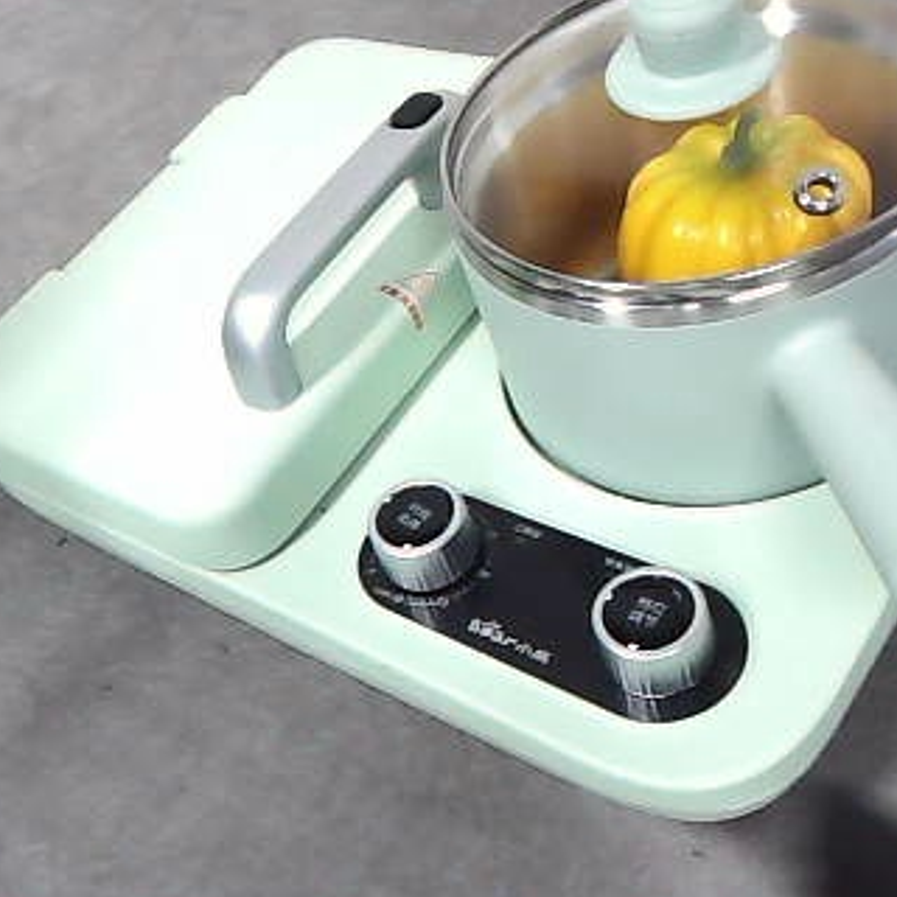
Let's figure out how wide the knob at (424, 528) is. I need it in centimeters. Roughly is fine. About 3 cm
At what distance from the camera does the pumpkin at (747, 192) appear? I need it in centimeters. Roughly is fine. About 40 cm
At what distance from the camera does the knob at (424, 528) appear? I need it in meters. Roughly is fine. About 0.40 m
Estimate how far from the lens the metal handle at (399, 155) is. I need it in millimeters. About 441 mm
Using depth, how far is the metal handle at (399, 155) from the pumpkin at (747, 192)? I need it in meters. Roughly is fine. About 0.12 m
